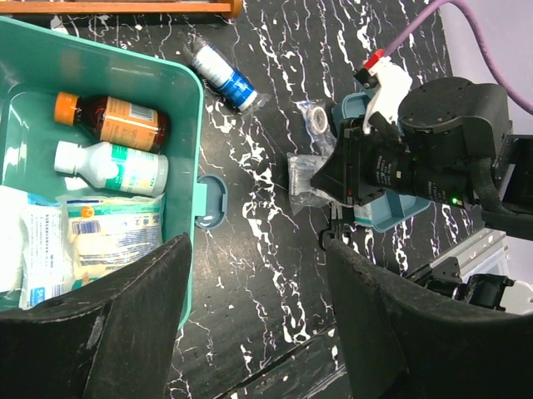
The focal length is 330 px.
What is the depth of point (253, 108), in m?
0.418
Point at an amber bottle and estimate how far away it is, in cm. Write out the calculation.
Location: (115, 120)
Endpoints: (106, 141), (116, 99)
Span in the image = sqrt((116 - 106)**2 + (141 - 99)**2) = 43 px
Physical span ~ 4.1 cm
Depth = focal length * physical span / span in the image = 330 * 4.1 / 43 = 31.5 cm
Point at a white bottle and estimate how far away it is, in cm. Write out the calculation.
Location: (112, 166)
Endpoints: (107, 188), (114, 145)
Span in the image = sqrt((114 - 107)**2 + (188 - 145)**2) = 44 px
Physical span ~ 4.2 cm
Depth = focal length * physical span / span in the image = 330 * 4.2 / 44 = 31.5 cm
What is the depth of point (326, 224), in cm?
48.5
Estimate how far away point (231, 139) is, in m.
0.416
